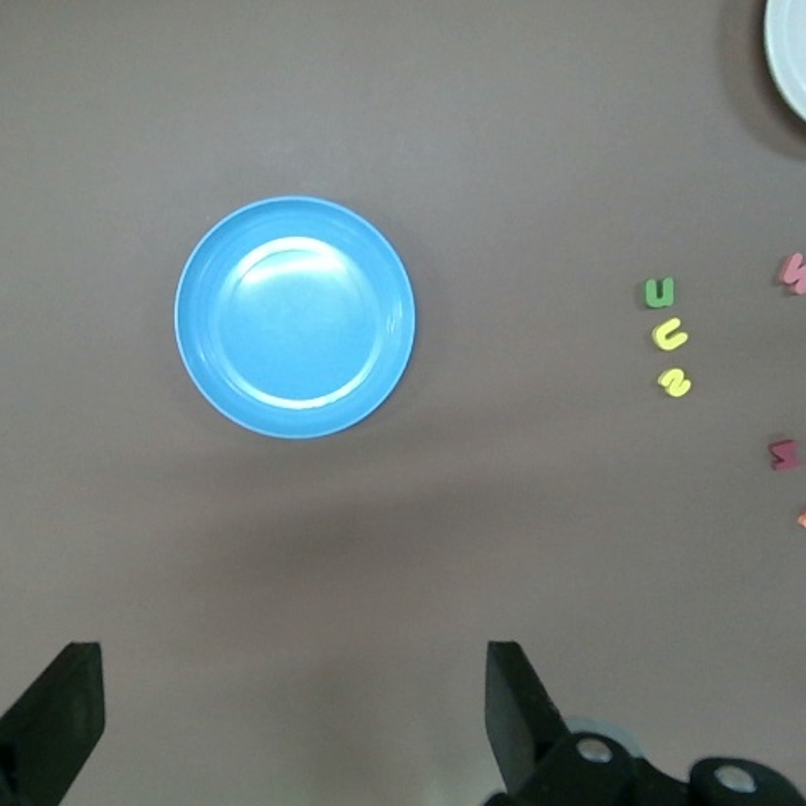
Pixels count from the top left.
vertical offset, wrist-cam image, gripper line to the blue plate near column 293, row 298 Answer: up 12.2 cm
Left of the end effector or right of it, where's the blue plate? Answer: left
What distance is the blue plate from the camera at? Answer: about 54.8 cm
